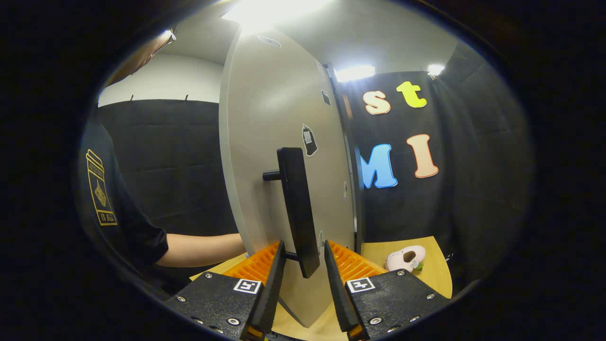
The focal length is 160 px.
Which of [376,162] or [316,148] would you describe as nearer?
[316,148]

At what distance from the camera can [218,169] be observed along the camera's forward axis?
26.13 inches

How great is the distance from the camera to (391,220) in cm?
76.1

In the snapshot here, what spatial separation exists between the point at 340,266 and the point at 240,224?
3.33 inches

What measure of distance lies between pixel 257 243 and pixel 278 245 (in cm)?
2.2

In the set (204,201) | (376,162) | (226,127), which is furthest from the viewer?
(376,162)

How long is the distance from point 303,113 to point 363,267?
0.222 metres

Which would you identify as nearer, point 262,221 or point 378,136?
point 262,221

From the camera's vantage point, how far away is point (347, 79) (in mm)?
974

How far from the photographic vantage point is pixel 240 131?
0.112 metres

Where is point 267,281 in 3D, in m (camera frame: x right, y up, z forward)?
(-0.024, -0.078, 0.073)

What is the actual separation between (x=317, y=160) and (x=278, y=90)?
0.419 ft

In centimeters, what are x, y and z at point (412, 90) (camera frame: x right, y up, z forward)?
(77.4, 68.1, 71.2)

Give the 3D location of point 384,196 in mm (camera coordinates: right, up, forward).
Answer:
(464, -146, 787)

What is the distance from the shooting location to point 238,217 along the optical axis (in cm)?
10.7

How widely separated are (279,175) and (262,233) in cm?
5.9

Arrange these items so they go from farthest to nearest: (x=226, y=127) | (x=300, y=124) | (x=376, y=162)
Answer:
(x=376, y=162) > (x=300, y=124) > (x=226, y=127)

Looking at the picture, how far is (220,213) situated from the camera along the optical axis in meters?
0.675

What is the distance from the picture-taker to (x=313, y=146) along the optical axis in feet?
0.726

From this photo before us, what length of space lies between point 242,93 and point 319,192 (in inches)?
7.01

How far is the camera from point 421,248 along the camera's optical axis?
0.408m

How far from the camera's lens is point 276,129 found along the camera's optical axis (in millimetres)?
153

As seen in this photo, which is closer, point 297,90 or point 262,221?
point 262,221
